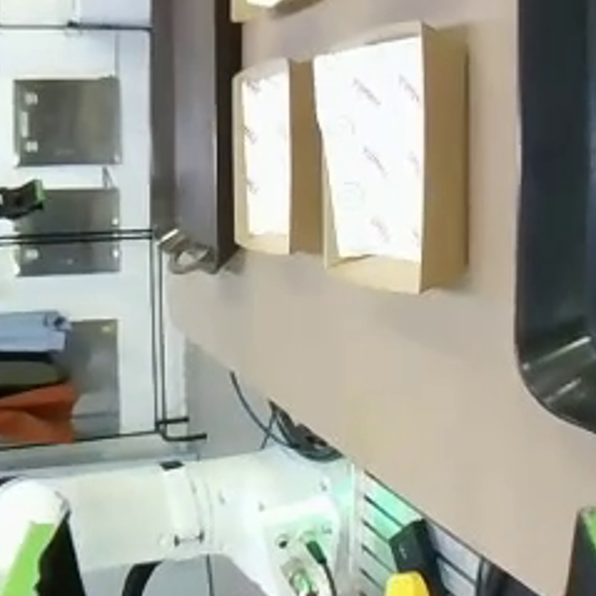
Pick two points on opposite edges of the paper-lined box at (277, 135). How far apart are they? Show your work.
Actual size ≈ 14.3 cm
Edges: (275, 64), (281, 253)
Apparent size = √((281 − 275)² + (253 − 64)²) = 189 px
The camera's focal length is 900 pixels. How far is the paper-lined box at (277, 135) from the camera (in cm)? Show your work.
Distance = focal length × actual size ÷ apparent size = 900 × 14.3 ÷ 189 = 68.1 cm
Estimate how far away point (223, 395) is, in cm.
398.8
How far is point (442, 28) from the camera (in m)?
0.481
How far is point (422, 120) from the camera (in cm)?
46.5
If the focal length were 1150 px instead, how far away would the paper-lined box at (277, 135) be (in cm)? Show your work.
Distance = focal length × actual size ÷ apparent size = 1150 × 14.3 ÷ 189 = 87.0 cm
